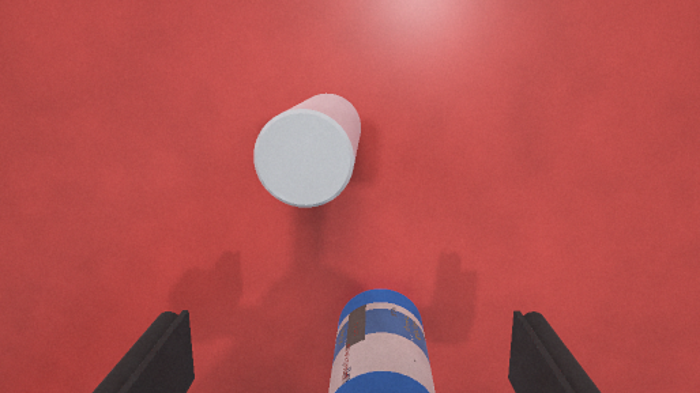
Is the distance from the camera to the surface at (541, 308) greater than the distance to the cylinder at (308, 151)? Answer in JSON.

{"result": true}

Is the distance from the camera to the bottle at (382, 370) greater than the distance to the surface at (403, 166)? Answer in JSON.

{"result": false}

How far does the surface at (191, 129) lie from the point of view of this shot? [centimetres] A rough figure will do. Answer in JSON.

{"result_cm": 23}

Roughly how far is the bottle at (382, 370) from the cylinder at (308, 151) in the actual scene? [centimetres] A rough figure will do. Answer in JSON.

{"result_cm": 9}

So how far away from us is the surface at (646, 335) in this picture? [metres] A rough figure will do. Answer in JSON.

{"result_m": 0.25}

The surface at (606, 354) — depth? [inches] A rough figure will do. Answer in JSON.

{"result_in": 10}

